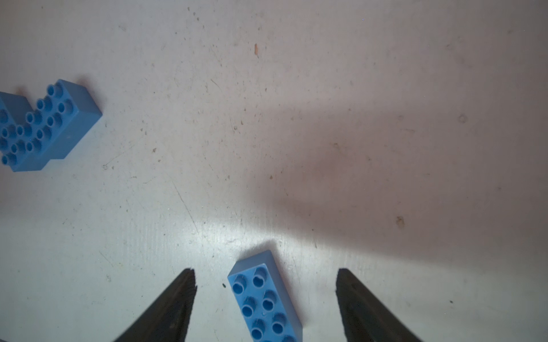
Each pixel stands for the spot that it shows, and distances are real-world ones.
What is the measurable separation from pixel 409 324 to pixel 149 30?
28.5cm

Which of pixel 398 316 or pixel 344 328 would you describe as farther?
pixel 398 316

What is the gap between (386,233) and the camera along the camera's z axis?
13.2 centimetres

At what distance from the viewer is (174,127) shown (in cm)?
15.9

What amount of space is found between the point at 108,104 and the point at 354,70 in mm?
204

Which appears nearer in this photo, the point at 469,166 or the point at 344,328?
the point at 344,328

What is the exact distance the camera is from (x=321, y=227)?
0.462ft

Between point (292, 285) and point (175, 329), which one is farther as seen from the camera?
point (292, 285)

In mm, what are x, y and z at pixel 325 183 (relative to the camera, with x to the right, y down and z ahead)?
(44, 10, 138)

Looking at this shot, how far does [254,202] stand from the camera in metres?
0.150

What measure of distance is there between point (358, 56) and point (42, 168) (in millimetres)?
300

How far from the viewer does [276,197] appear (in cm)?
14.6

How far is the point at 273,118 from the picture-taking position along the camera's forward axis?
0.142 metres

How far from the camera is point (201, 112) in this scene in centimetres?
15.4

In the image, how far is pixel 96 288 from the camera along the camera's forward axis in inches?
7.46

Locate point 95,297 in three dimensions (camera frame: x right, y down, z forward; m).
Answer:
(-0.167, 0.120, 0.191)

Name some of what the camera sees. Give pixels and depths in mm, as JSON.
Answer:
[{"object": "single blue brick", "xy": [266, 299], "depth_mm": 130}]

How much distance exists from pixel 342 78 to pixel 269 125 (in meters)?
0.058
